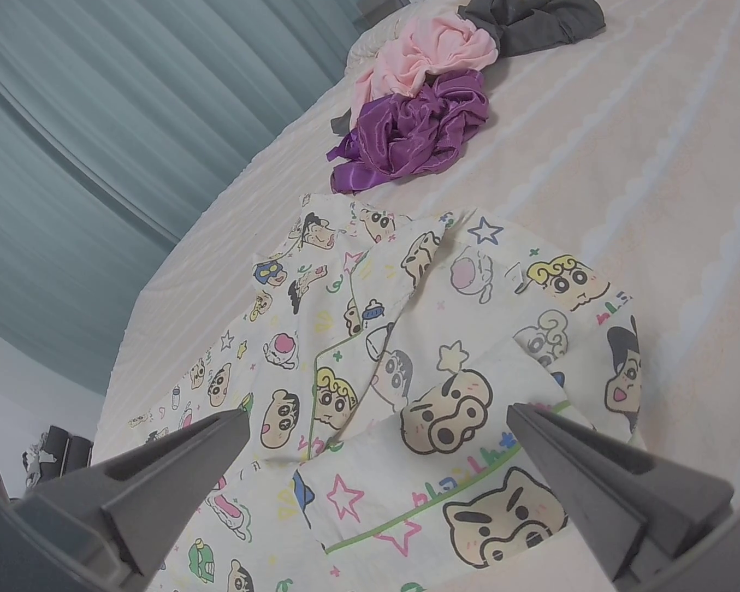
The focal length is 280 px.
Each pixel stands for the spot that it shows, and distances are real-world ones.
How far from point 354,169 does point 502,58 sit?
32.0 cm

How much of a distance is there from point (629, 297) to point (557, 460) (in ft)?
0.40

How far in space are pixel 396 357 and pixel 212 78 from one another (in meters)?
1.57

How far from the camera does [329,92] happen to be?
1003mm

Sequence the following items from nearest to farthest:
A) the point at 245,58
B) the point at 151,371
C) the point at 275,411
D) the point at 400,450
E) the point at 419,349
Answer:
the point at 400,450 < the point at 419,349 < the point at 275,411 < the point at 151,371 < the point at 245,58

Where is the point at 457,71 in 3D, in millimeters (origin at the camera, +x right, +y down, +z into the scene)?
(111, -280, 283)

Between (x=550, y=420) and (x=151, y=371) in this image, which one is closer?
(x=550, y=420)

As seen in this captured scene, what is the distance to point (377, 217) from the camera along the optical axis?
0.890 feet

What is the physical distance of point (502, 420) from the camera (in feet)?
0.41

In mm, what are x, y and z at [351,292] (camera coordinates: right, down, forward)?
(-16, -2, 248)

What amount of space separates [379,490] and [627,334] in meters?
0.15

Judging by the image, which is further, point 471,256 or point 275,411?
point 275,411

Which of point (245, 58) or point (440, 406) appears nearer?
point (440, 406)

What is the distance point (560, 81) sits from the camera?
9.44 inches

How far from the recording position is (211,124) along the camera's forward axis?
1.15 meters

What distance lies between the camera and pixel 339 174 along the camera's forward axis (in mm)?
373

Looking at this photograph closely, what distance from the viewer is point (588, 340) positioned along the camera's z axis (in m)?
0.12

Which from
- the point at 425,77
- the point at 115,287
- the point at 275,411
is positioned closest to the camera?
the point at 275,411

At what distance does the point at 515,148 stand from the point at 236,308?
0.41m

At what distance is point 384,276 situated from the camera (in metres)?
0.23

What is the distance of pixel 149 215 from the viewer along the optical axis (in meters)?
1.27

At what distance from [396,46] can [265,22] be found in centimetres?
129.1

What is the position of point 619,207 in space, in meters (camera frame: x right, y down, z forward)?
(0.172, -0.057, 0.149)
